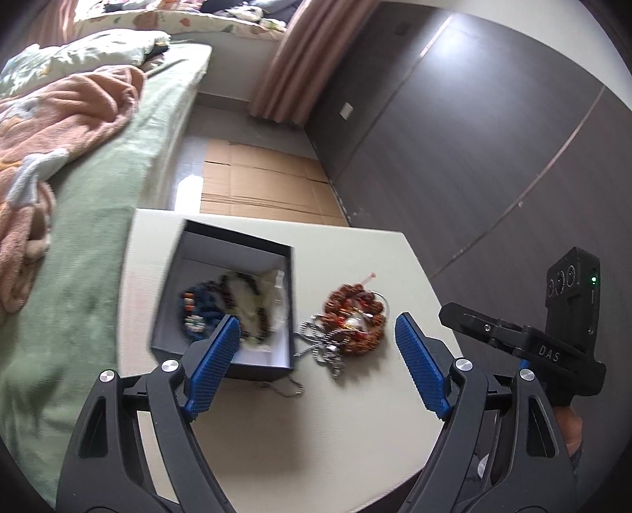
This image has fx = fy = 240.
> Give me the depth of the spot at pixel (x=354, y=98).
[a] 803.6 centimeters
[b] 222.7 centimeters
[c] 117.3 centimeters
[d] 423.1 centimeters
c
> Farther one, the spot at pixel (x=377, y=306) or the spot at pixel (x=426, y=354)?
[a] the spot at pixel (x=426, y=354)
[b] the spot at pixel (x=377, y=306)
b
> how far away is the spot at pixel (x=468, y=123) from the camera in this shot
[a] 282.1 centimeters
[b] 62.7 centimeters
[c] 133.0 centimeters
[d] 598.2 centimeters
b
> What's the camera depth reading for the spot at pixel (x=134, y=192)?
[a] 12.5 centimeters
[b] 25.3 centimeters
b
